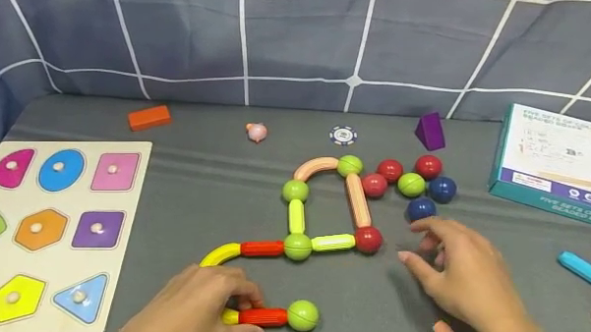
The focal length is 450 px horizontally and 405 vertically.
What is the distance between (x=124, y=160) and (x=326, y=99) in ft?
1.031

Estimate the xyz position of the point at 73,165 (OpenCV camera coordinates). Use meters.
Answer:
(-0.311, -0.002, 0.627)

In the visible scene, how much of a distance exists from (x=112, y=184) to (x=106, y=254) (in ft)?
0.375

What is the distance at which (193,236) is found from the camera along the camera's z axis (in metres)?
0.562

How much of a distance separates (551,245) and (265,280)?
1.147ft

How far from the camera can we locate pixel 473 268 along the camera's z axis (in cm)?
43.6

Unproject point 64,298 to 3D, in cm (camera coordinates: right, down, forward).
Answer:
(-26.0, 16.5, 51.1)

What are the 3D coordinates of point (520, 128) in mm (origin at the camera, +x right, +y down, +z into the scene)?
(319, -59, 652)

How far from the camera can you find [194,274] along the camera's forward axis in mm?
459

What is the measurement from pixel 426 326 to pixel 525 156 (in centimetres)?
29.1

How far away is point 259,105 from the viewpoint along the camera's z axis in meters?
0.719

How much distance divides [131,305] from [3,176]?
0.290m

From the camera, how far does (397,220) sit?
0.590m

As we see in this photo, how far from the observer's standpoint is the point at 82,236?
1.836 ft

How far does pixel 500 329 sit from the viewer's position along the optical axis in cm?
40.4

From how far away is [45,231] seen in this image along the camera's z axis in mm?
564

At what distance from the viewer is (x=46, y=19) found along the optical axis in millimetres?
581

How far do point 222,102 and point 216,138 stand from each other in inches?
3.17
